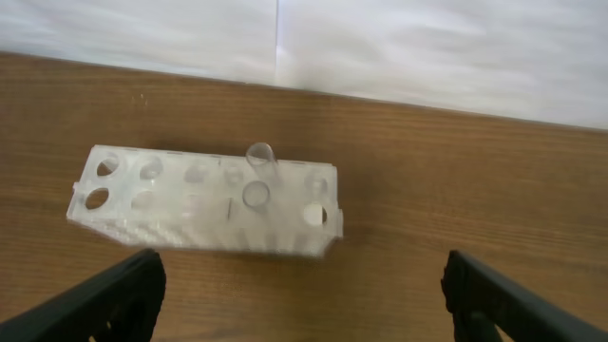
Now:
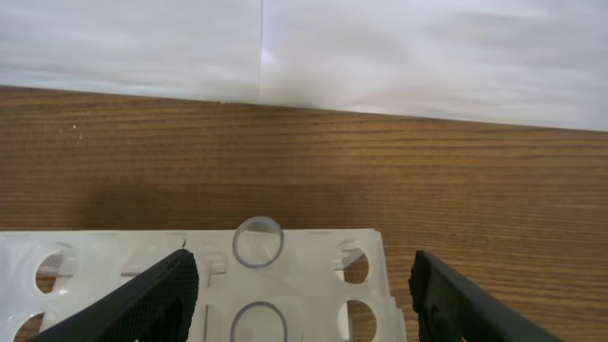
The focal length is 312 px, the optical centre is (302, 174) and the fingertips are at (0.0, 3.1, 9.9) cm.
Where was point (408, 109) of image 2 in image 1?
[389, 96]
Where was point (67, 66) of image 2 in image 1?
[139, 52]
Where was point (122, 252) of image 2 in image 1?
[184, 166]
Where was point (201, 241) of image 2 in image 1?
[230, 163]
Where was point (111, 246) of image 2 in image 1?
[178, 161]
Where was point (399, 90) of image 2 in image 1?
[380, 81]
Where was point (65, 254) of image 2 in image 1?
[155, 163]
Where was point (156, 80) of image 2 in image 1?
[199, 64]
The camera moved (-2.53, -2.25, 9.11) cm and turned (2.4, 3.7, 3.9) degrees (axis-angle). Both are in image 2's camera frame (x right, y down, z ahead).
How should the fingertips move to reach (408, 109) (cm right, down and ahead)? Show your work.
Same point in image 1: (389, 96)
Lens distortion: small
With the camera's turn undone = (389, 96) rotated by (-2.4, -3.7, -3.9) degrees = (362, 106)
Shift in x = 362 - 408 = -46 px
Pixels from centre = 362 - 302 = 60 px
Depth = (focal length · move right - pixels from centre · move ahead) / shift = (312 · (-2.53) - 60 · 9.11) / (-46) = (-789.36 - 546.6) / (-46) = -1335.96 / (-46) = 29.0 cm
Right of the camera = (x - centre x) · depth / focal length = (408 - 302) · 29.0 / 312 = 9.9 cm
Down from the camera = (y - centre y) · depth / focal length = (109 - 174) · 29.0 / 312 = -6.0 cm
Offset = (right, down, depth) - fingertips = (9.9, -6.0, 29.0) - (0.0, 3.1, 9.9) = (9.9, -9.1, 19.1) cm
Would the fingertips close on that exact spot? no
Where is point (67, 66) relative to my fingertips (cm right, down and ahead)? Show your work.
Same point in image 1: (139, 52)
Lens distortion: small
With the camera's turn undone = (139, 52) rotated by (-2.4, -3.7, -3.9) degrees = (107, 75)
Shift in x = 107 - 67 = 40 px
Pixels from centre = 107 - 302 = -195 px
Depth = (focal length · move right - pixels from centre · move ahead) / shift = (312 · (-2.53) - (-195) · 9.11) / 40 = (-789.36 - (-1776.45)) / 40 = 987.09 / 40 = 24.7 cm
Right of the camera = (x - centre x) · depth / focal length = (67 - 302) · 24.7 / 312 = -18.6 cm
Down from the camera = (y - centre y) · depth / focal length = (66 - 174) · 24.7 / 312 = -8.5 cm
Offset = (right, down, depth) - fingertips = (-18.6, -8.5, 24.7) - (0.0, 3.1, 9.9) = (-18.6, -11.6, 14.8) cm
Would the fingertips close on that exact spot? no
